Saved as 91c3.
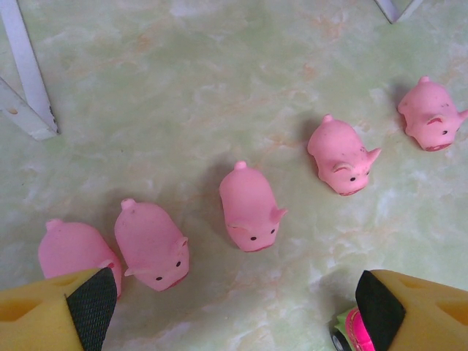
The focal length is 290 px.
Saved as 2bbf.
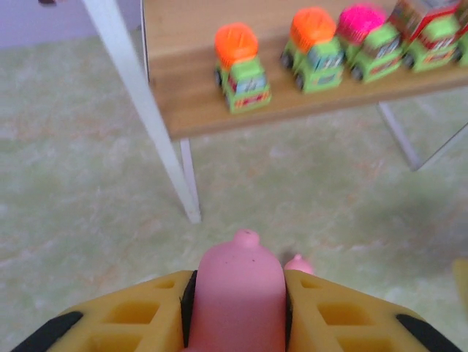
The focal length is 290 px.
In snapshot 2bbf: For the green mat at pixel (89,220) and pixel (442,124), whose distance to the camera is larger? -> pixel (442,124)
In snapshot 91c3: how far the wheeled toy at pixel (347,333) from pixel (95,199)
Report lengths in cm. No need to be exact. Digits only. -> 15
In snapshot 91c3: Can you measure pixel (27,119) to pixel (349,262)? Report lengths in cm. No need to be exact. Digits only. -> 20
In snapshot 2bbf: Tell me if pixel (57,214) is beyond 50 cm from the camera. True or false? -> False
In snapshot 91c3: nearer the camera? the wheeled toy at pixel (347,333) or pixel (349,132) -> wheeled toy at pixel (347,333)
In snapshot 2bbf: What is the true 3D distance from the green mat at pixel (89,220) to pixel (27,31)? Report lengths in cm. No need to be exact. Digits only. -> 37
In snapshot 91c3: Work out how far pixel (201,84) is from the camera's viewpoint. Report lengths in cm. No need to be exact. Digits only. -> 20
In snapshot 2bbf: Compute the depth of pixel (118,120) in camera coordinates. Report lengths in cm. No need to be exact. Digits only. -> 41
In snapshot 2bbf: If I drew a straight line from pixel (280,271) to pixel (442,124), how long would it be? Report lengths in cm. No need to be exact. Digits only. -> 42
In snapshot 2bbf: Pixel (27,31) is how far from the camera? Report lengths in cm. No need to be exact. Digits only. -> 47
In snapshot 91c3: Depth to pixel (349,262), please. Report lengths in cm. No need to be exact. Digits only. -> 17
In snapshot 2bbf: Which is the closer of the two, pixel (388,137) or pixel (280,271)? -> pixel (280,271)
